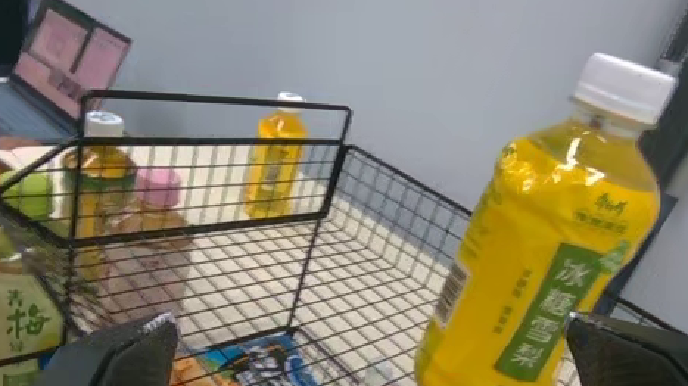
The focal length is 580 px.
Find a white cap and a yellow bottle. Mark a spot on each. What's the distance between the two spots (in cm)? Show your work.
White cap: pixel (620, 87), depth ~ 18.5 cm
Yellow bottle: pixel (566, 212), depth ~ 19.2 cm
Offset in the image plane ~ 4.3 cm
Depth offset = 19.2 - 18.5 = 0.7 cm
Distance = sqrt(offset in the image plane**2 + depth offset**2) = sqrt(4.3**2 + 0.7**2) = 4.4 cm
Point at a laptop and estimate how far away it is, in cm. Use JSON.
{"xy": [71, 55], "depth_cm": 112.3}
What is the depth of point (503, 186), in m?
0.210
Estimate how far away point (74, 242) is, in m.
0.282
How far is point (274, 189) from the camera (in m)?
0.695
